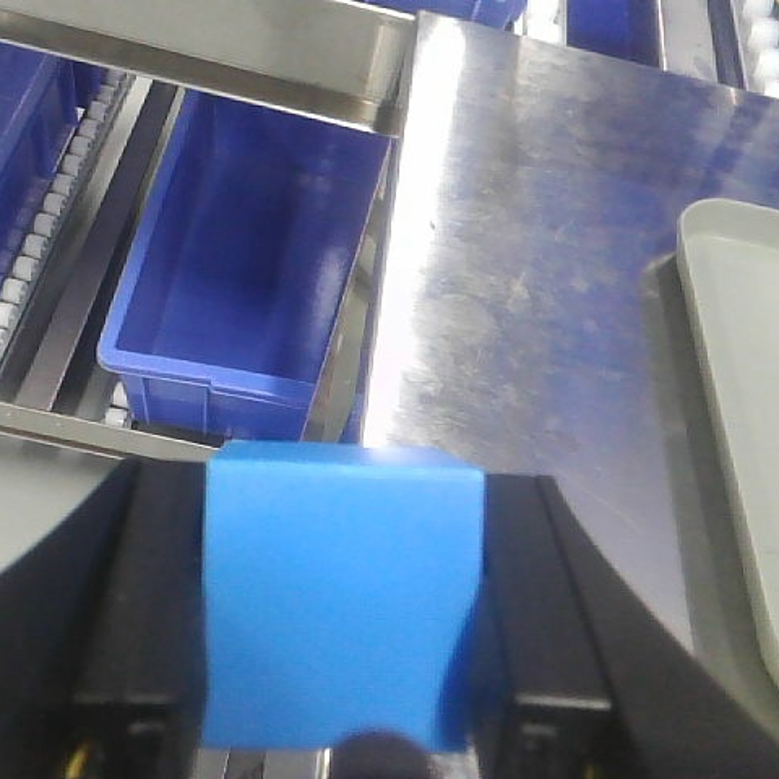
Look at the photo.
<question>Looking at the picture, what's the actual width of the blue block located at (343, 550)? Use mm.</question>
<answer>32 millimetres</answer>
